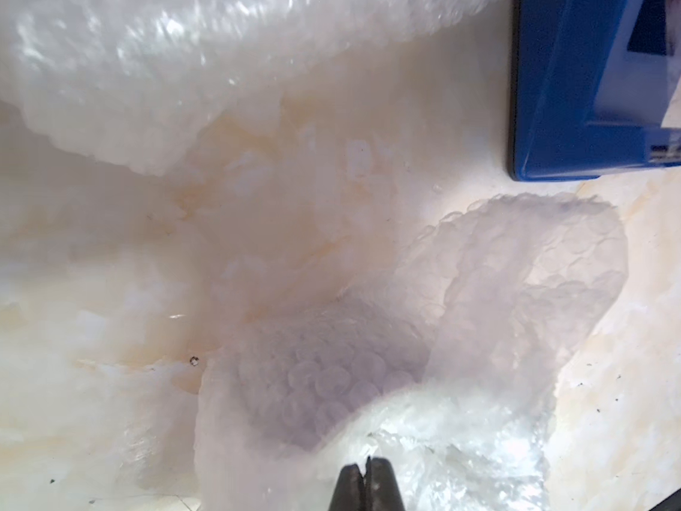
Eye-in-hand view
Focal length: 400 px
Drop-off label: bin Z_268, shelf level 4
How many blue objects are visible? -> Just one.
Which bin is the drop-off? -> The drop-off is bin Z_268.
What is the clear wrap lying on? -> The clear wrap is lying on a cream-coloured, marbled surface.
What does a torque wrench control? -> It controls how much turning force is applied to a bolt or nut.
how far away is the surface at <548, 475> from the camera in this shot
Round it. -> Close to 26 cm.
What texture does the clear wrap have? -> It is covered in small, round raised bubbles.
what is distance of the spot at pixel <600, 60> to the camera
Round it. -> The camera is 16 cm from the spot at pixel <600, 60>.
